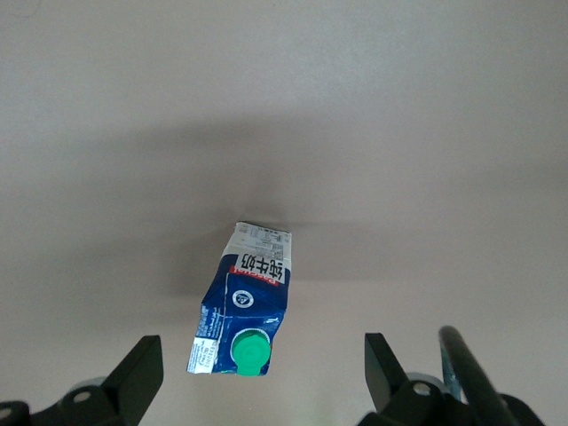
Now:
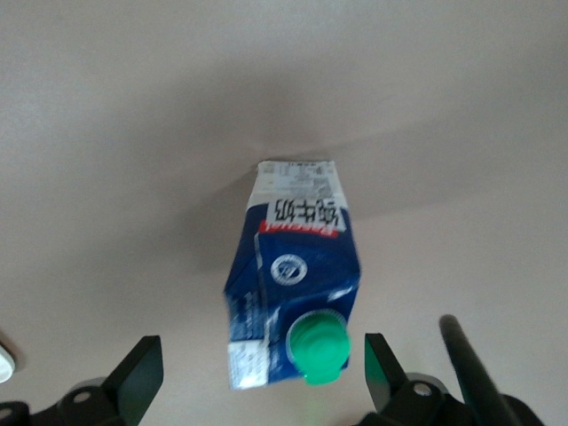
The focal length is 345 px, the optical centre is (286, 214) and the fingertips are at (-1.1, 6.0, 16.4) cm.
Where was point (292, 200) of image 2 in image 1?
[254, 256]
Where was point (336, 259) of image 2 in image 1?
[273, 299]
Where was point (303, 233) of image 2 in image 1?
[258, 279]
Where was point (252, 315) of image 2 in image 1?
[214, 322]
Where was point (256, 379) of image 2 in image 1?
[205, 367]
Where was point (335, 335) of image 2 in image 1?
[262, 345]
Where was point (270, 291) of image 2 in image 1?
[228, 309]
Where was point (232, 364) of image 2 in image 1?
[193, 352]
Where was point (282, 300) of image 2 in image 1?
[235, 316]
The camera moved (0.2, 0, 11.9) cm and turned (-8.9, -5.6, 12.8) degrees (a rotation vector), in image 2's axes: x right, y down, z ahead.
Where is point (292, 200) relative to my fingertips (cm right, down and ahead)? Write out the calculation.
In image 1: (254, 256)
Lens distortion: small
Corrected for the turn = (254, 256) rotated by (8.9, 5.6, -12.8) degrees = (292, 205)
Shift in y = 205 - 200 = 5 px, too small to triangulate
Depth by eye ≈ 25.6 cm
Right of the camera = (x - centre x) · depth / focal length = (292 - 286) · 25.6 / 345 = 0.4 cm
Down from the camera = (y - centre y) · depth / focal length = (200 - 214) · 25.6 / 345 = -1.0 cm
From the fingertips = (right, down, depth) - fingertips = (0.4, -1.0, 25.6) - (-1.1, 6.0, 16.4) = (1.5, -7.0, 9.2) cm
If I closed now, would that point be between the fingertips? no
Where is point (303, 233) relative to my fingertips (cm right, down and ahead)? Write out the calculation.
In image 1: (258, 279)
Lens distortion: small
Corrected for the turn = (258, 279) rotated by (8.9, 5.6, -12.8) degrees = (301, 226)
Shift in y = 226 - 233 = -7 px, too small to triangulate
Depth by eye ≈ 20.8 cm
Right of the camera = (x - centre x) · depth / focal length = (303 - 286) · 20.8 / 345 = 1.0 cm
Down from the camera = (y - centre y) · depth / focal length = (233 - 214) · 20.8 / 345 = 1.1 cm
From the fingertips = (right, down, depth) - fingertips = (1.0, 1.1, 20.8) - (-1.1, 6.0, 16.4) = (2.1, -4.9, 4.4) cm
If I closed now, would that point be between the fingertips? no
